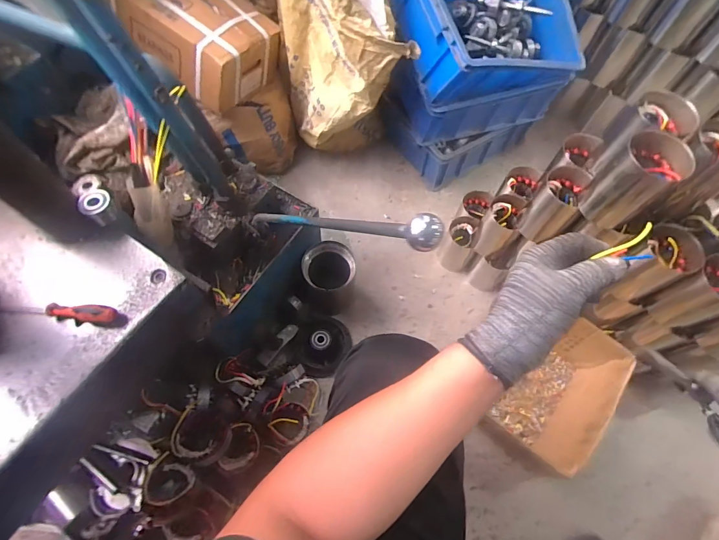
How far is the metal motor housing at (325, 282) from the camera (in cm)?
89.6
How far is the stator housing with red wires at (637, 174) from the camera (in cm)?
61.2
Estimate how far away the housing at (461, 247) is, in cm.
98.5
